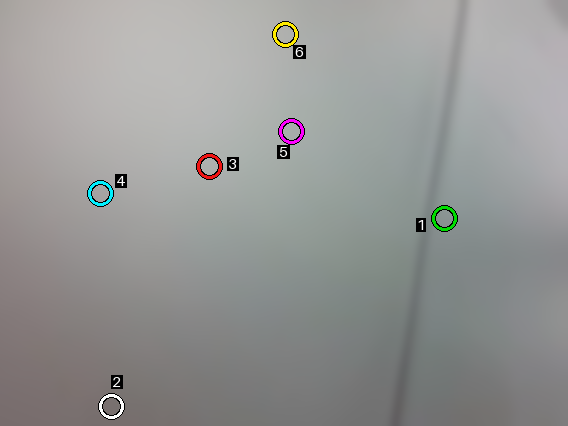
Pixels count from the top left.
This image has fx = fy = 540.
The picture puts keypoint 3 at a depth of 371 mm.
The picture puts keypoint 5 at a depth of 431 mm.
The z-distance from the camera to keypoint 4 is 317 mm.
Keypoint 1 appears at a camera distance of 575 mm.
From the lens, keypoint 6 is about 445 mm away.
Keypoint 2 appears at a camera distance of 300 mm.
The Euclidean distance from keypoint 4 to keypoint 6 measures 216 mm.
